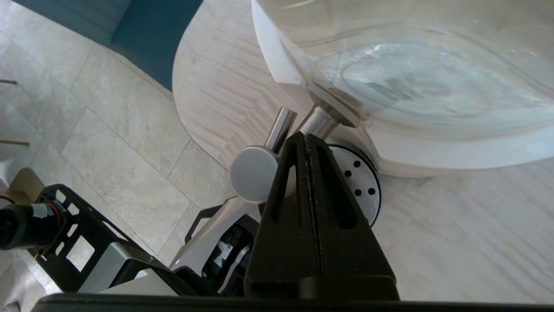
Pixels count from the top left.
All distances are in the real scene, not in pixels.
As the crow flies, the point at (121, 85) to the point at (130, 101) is thirteen centimetres.
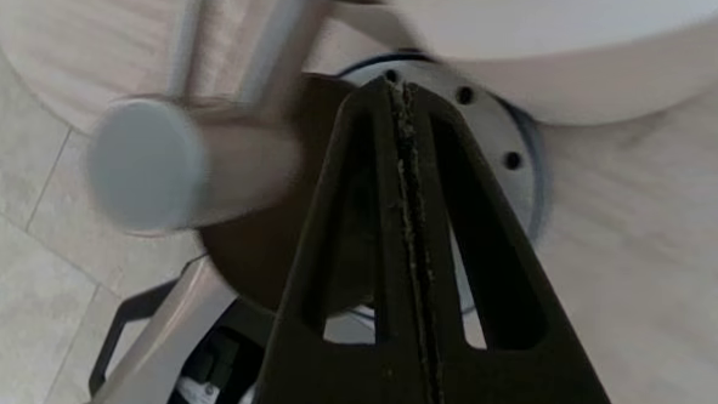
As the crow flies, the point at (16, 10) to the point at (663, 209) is thirty-nine centimetres.
